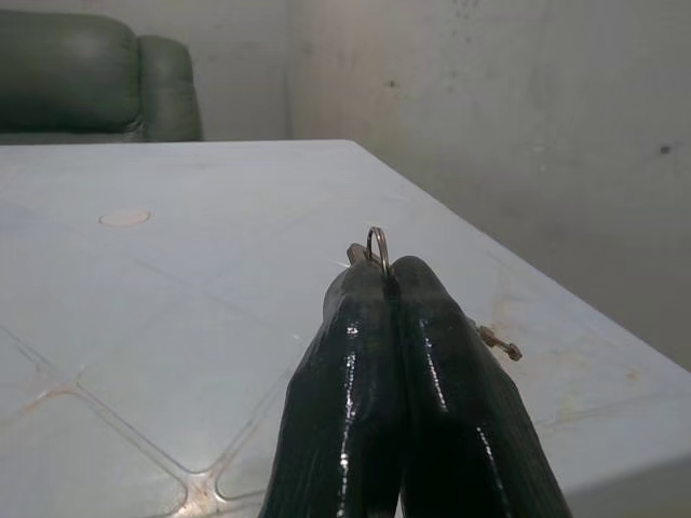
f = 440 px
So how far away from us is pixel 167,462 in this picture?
about 20.2 cm

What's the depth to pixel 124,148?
about 88.1 cm

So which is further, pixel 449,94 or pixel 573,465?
pixel 449,94

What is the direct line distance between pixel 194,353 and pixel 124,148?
about 75.4 cm

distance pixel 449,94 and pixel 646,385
about 60.5 cm

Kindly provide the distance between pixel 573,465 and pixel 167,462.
about 19.2 cm

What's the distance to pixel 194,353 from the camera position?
about 27.3 cm

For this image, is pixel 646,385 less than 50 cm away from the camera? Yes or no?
yes

